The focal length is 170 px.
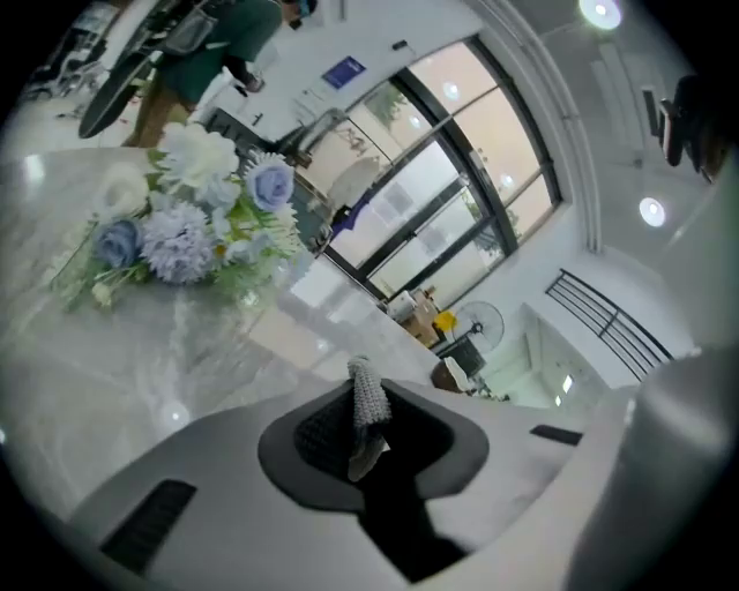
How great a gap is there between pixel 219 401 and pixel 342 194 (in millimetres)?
2155

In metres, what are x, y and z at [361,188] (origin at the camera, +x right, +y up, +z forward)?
(-0.053, 1.222, 1.808)

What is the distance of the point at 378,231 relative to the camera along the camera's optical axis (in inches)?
96.65

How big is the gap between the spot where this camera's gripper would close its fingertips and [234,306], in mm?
140

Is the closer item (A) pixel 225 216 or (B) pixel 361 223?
(A) pixel 225 216

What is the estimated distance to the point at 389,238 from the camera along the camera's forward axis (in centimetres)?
251.8

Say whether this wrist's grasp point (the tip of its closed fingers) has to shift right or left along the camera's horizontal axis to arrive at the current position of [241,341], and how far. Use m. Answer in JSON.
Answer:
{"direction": "left", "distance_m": 0.111}

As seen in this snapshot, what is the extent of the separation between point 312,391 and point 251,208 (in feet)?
0.548

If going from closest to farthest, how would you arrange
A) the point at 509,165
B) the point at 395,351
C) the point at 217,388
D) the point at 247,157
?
the point at 217,388 → the point at 395,351 → the point at 247,157 → the point at 509,165

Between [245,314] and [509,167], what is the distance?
375.1cm

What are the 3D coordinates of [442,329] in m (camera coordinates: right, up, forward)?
(1.358, -0.604, 2.948)

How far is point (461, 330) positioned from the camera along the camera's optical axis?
265.0 centimetres

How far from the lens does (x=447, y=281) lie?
2990 millimetres

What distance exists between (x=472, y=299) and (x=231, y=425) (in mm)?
3578

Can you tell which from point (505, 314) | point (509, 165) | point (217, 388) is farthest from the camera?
point (505, 314)

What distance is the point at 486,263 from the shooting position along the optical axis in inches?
114.12

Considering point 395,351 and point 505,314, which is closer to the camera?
point 395,351

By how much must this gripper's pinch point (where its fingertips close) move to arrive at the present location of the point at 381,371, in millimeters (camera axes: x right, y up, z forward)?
(16, -66, 153)

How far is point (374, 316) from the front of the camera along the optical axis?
0.396m

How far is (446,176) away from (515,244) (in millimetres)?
1922

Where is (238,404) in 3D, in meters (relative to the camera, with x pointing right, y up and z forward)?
(-0.086, -0.073, 0.091)

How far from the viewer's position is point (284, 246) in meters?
0.137

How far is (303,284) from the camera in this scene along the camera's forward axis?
25.8 cm

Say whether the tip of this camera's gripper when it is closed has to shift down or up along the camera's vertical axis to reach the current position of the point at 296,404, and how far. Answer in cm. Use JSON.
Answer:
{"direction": "down", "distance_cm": 3.7}

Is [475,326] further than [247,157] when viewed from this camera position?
Yes

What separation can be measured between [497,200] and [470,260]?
3.671ft

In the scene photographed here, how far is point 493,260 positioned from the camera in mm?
2877
